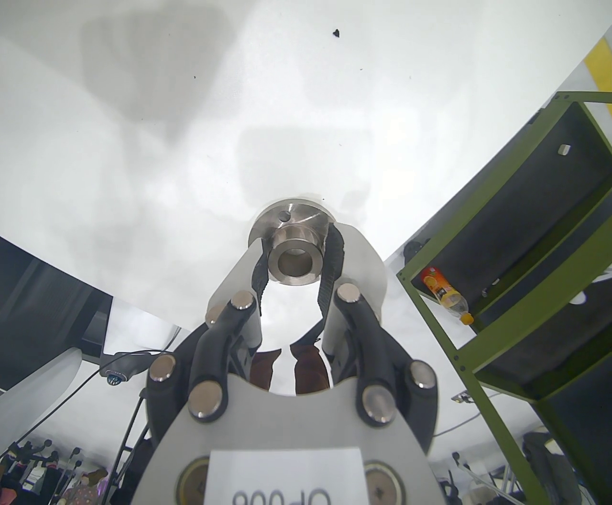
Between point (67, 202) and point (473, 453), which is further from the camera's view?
point (473, 453)

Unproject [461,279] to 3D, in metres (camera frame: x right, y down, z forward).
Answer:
(0.581, 0.117, 0.768)

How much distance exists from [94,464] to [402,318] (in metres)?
3.31

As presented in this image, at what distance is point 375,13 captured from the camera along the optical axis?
88 mm

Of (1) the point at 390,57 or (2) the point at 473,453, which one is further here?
(2) the point at 473,453

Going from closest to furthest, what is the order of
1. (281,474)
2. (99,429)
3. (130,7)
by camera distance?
(281,474) → (130,7) → (99,429)

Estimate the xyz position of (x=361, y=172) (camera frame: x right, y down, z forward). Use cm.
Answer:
(3.5, -3.8, 12.0)

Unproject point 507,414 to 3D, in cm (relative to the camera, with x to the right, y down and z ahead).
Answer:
(158.5, 124.7, 151.2)

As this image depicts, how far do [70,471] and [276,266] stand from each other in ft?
12.64

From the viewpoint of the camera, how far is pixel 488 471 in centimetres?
209.8

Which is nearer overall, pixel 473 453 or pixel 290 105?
pixel 290 105

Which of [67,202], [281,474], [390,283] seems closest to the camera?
[281,474]

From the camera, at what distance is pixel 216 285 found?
0.16 m

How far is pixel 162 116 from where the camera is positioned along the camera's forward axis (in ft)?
0.36

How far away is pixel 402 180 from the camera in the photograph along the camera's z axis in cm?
12.1

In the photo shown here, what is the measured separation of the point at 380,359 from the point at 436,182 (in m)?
0.10

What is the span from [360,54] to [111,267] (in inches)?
7.58

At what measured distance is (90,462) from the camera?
2.06m

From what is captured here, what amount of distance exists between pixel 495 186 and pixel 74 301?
114.1 cm

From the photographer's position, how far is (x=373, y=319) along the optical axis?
7.6cm

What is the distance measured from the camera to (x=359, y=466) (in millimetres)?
46

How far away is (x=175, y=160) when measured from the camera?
121mm

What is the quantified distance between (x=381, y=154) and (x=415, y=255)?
0.73 metres
